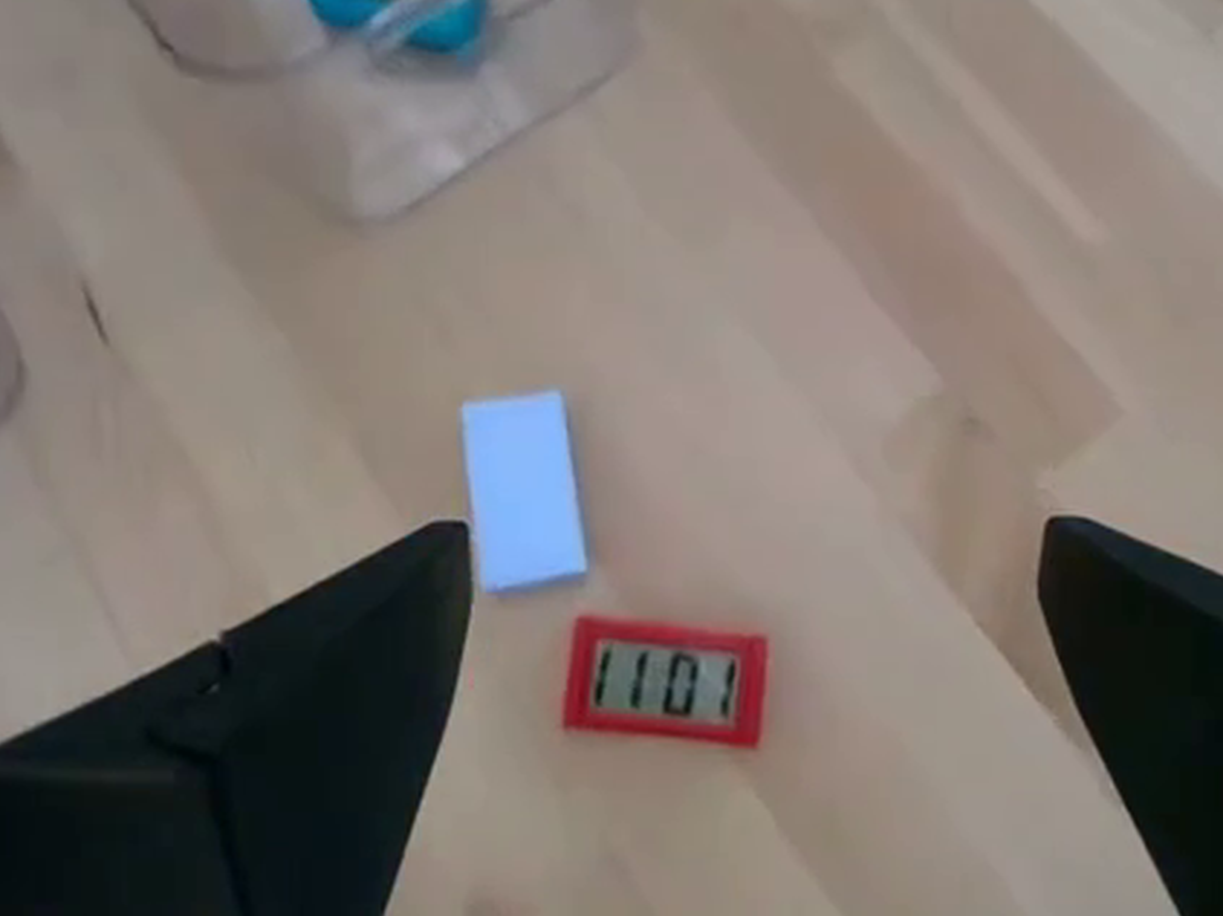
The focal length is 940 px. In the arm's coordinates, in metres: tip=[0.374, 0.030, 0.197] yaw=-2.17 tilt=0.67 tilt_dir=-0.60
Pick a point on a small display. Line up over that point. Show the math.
Small display: pixel (666, 680)
Spot straight below the gripper: (707, 652)
Offset right in the picture ~ -0.013 m
Offset up in the picture ~ -0.009 m
Picture right, in the arm's axes = (cos(yaw), sin(yaw)) = (cos(-2.17), sin(-2.17)) = (-0.564, -0.826)
Picture up, in the arm's axes = (-sin(yaw), cos(yaw)) = (0.826, -0.564)
Move = offset right * picture right + offset up * picture up = -0.013 * (-0.564, -0.826) + (-0.009) * (0.826, -0.564) = (0.000, 0.016) m
New position = tip + move = (0.374, 0.030) + (0.000, 0.016) = (0.374, 0.046) m
Length of the move = sqrt(0.000**2 + 0.016**2) = 0.016 m
Lined up before the move (within 0.02 m)? 0.016 < 0.02, so yes
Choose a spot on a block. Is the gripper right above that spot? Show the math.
Block: pixel (518, 452)
Spot straight below the gripper: (707, 652)
Offset right in the picture ~ -0.064 m
Offset up in the picture ~ 0.063 m
Picture right, in the arm's axes = (cos(yaw), sin(yaw)) = (cos(-2.17), sin(-2.17)) = (-0.564, -0.826)
Picture up, in the arm's axes = (-sin(yaw), cos(yaw)) = (0.826, -0.564)
Move = offset right * picture right + offset up * picture up = -0.064 * (-0.564, -0.826) + 0.063 * (0.826, -0.564) = (0.088, 0.017) m
New position = tip + move = (0.374, 0.030) + (0.088, 0.017) = (0.462, 0.047) m
Length of the move = sqrt(0.088**2 + 0.017**2) = 0.090 m
Lined up (within 0.02 m)? 0.090 >= 0.02, so no
